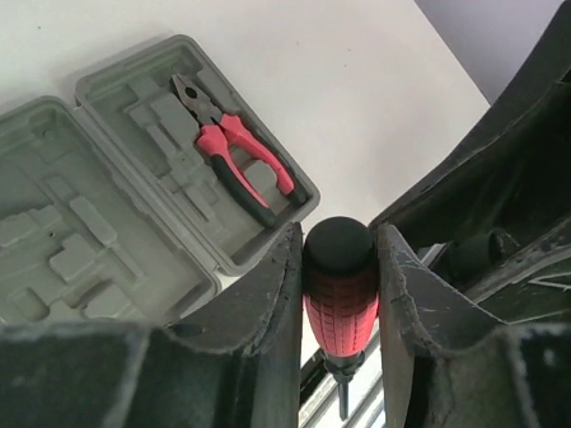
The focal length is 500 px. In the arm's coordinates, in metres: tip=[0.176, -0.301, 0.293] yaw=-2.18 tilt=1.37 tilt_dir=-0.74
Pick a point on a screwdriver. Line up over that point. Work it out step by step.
Screwdriver: at (341, 300)
Where the gripper would land: (138, 345)
Gap right in the image ≈ -0.003 m
Gap up in the image ≈ -0.020 m (measured in the arm's xy plane; from this camera angle, the point appears above the landing spot)
Image right, in the arm's axes = (cos(yaw), sin(yaw)) = (cos(-2.18), sin(-2.18)) = (-0.572, -0.820)
Image up, in the arm's axes = (-sin(yaw), cos(yaw)) = (0.820, -0.572)
Move = gap right × image right + gap up × image up = -0.003 × (-0.572, -0.820) + (-0.020) × (0.820, -0.572) = (-0.015, 0.014) m
Goal = tip + move = (0.176, -0.301) + (-0.015, 0.014) = (0.161, -0.287) m
Distance to move = √((-0.015)² + 0.014²) = 0.021 m
Already lined up (within 0.02 m)? 0.021 ≥ 0.02, so no
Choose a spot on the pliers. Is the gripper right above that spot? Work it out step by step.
Pliers: at (223, 128)
Where the gripper would land: (138, 345)
Gap right in the image ≈ 0.036 m
Gap up in the image ≈ 0.185 m
Image right, in the arm's axes = (cos(yaw), sin(yaw)) = (cos(-2.18), sin(-2.18)) = (-0.572, -0.820)
Image up, in the arm's axes = (-sin(yaw), cos(yaw)) = (0.820, -0.572)
Move = gap right × image right + gap up × image up = 0.036 × (-0.572, -0.820) + 0.185 × (0.820, -0.572) = (0.131, -0.135) m
Goal = tip + move = (0.176, -0.301) + (0.131, -0.135) = (0.307, -0.436) m
Distance to move = √(0.131² + (-0.135)²) = 0.188 m
Lined up (within 0.02 m)? 0.188 ≥ 0.02, so no
